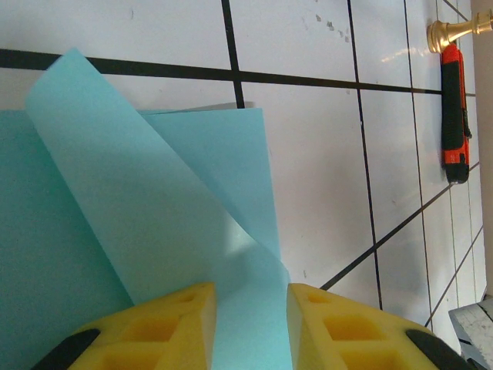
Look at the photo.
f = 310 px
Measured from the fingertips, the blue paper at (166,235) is 3.2 cm away.
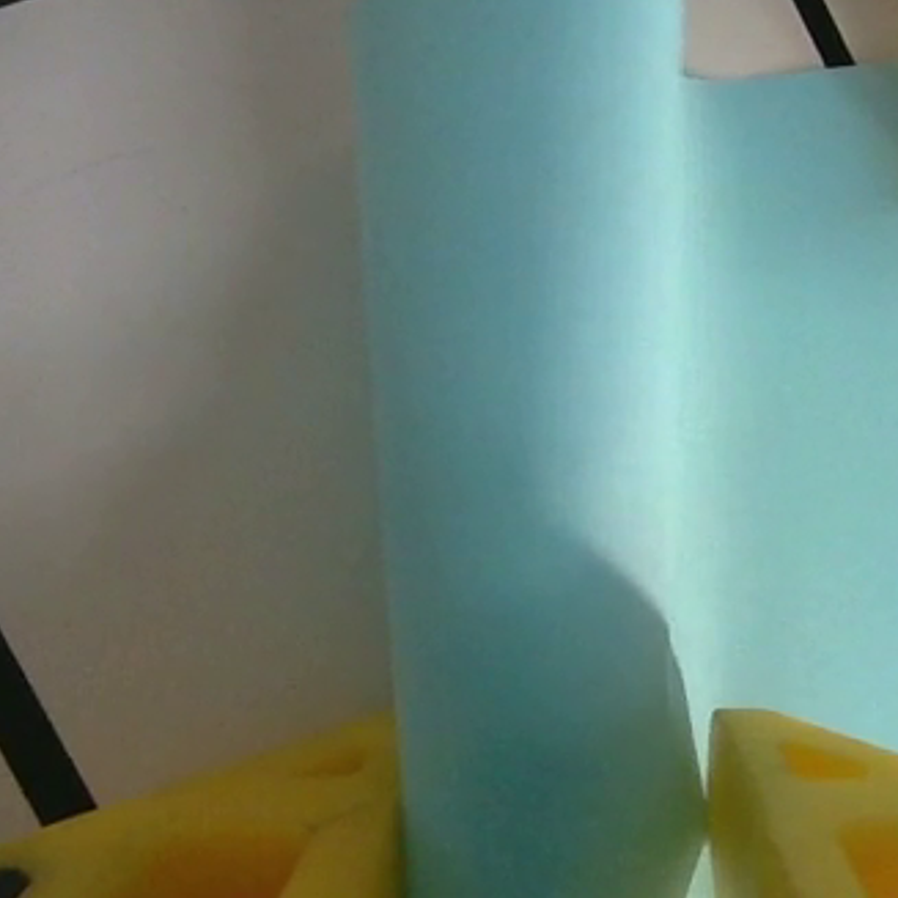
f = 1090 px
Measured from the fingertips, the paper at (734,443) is 3.4 cm away.
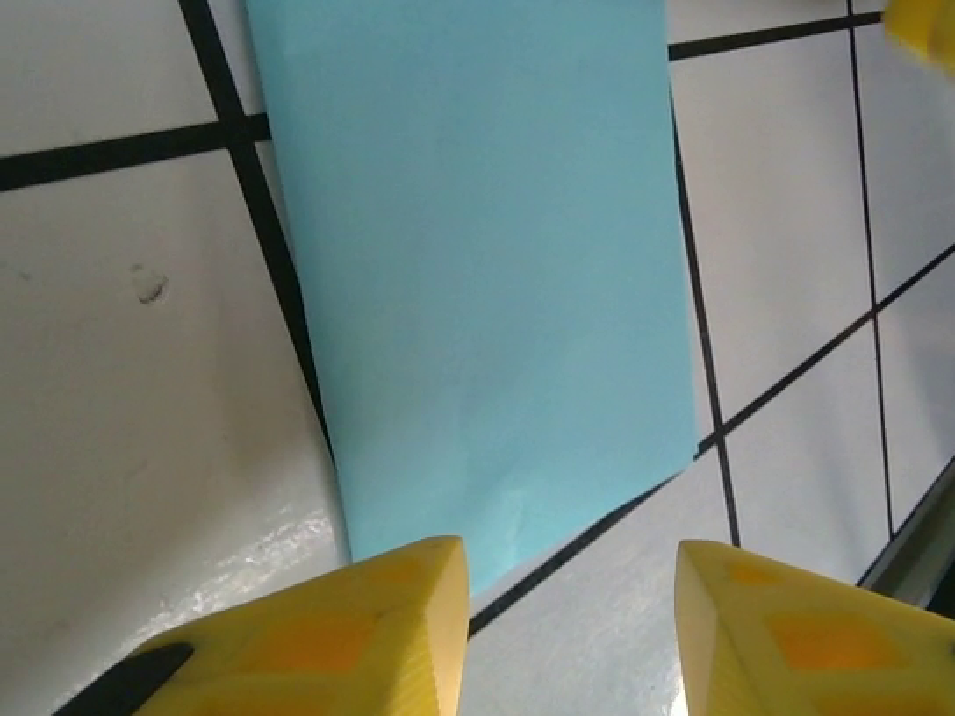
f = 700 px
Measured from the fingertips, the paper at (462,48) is 9.1 cm away.
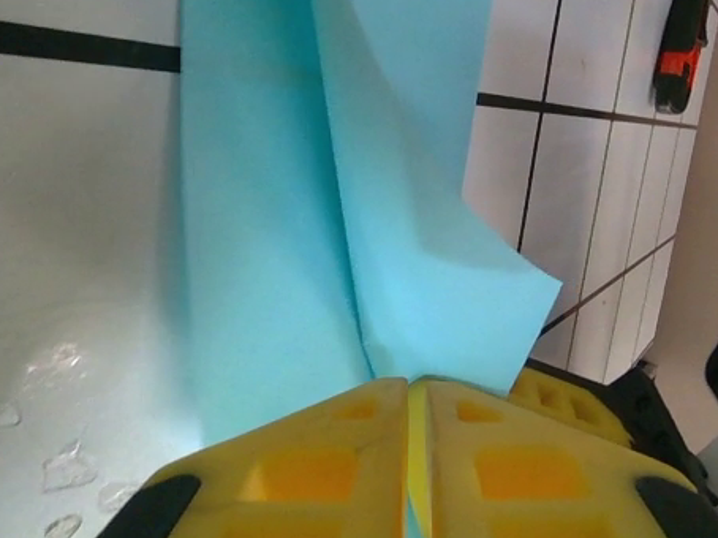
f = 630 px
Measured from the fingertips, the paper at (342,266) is 5.2 cm away.
